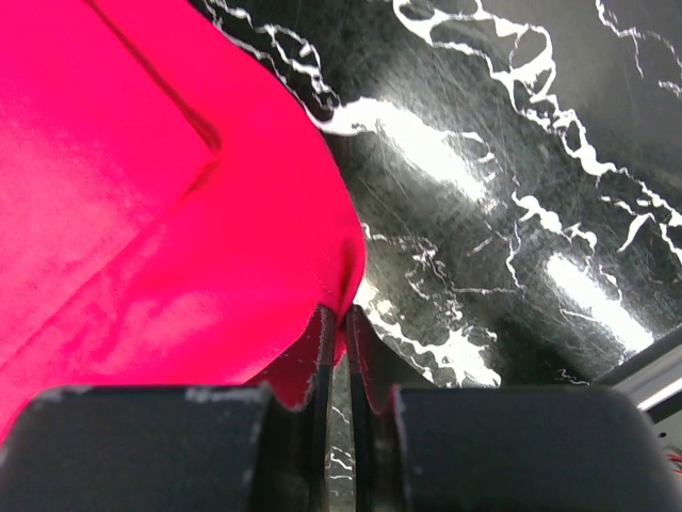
range to the spot at pixel (425, 304):
24.1 cm
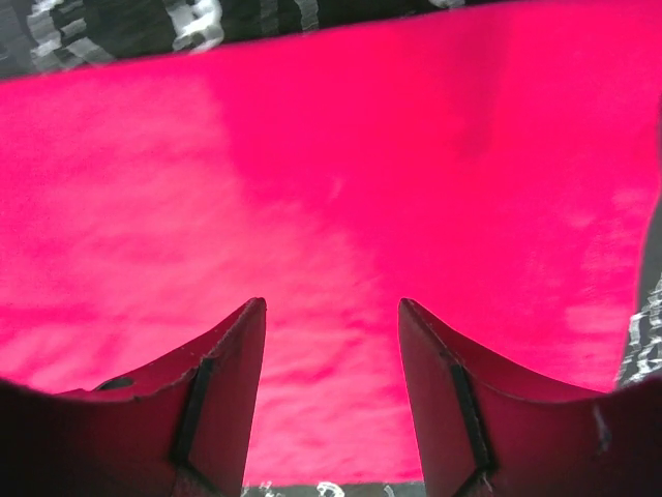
range to the spot at pixel (371, 462):
30.3 cm
